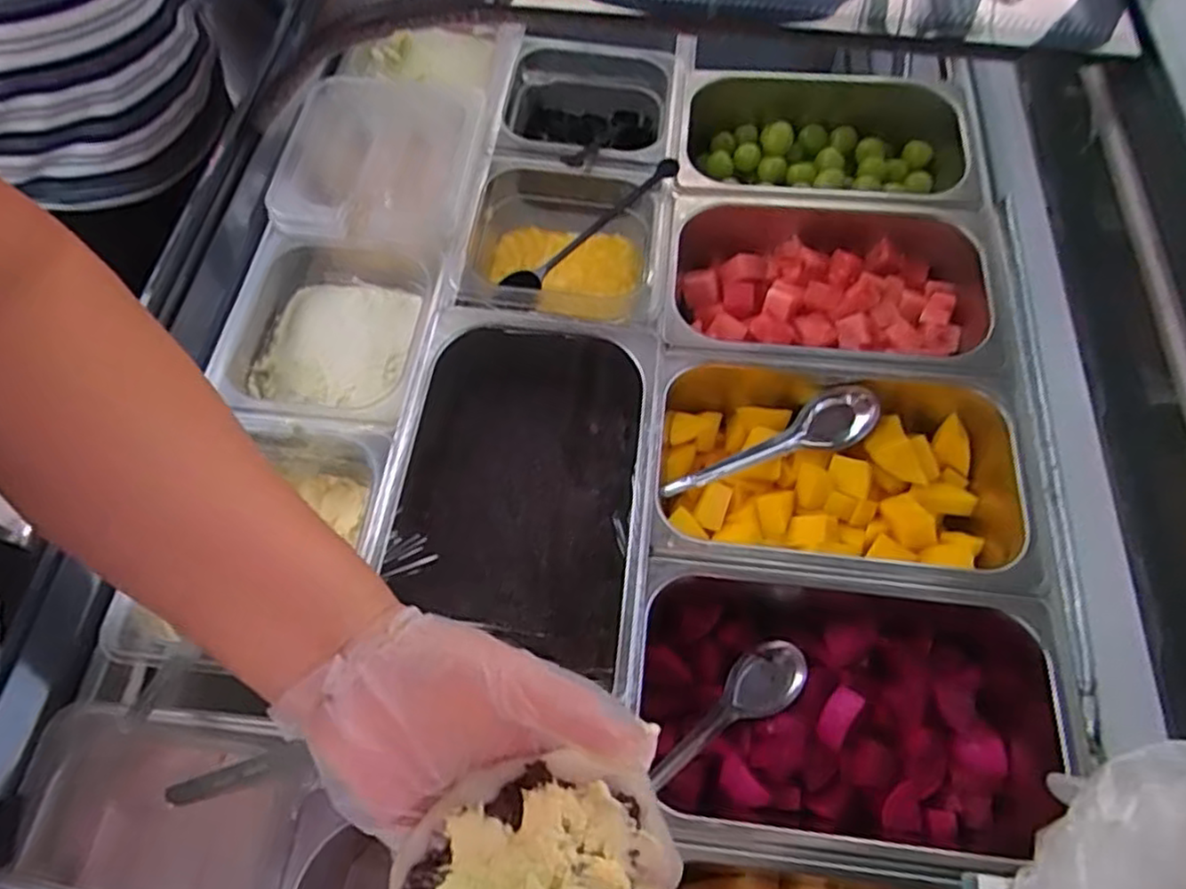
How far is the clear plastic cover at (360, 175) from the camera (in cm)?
60.8
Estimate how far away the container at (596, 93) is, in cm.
68.6
